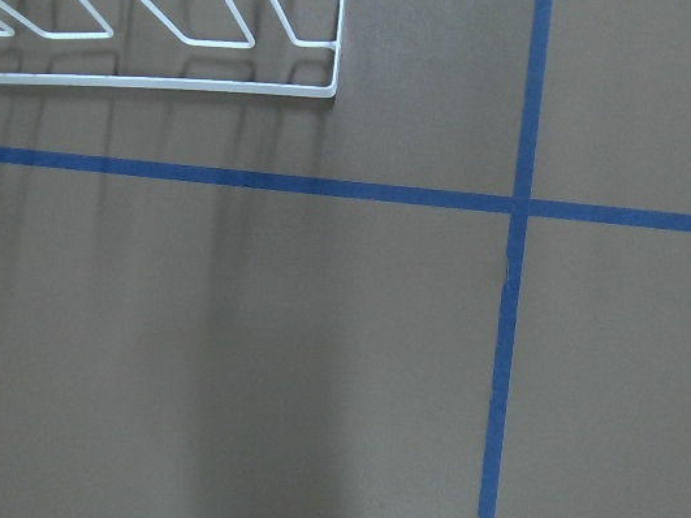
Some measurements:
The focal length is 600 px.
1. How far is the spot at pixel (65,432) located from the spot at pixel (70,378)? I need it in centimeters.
3.4 centimeters
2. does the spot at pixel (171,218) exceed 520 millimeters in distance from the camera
no
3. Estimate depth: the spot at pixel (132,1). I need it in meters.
0.373 meters
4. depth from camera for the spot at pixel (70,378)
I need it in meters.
0.361 meters
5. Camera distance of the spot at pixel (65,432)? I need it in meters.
0.359 meters
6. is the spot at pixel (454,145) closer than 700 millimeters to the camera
yes
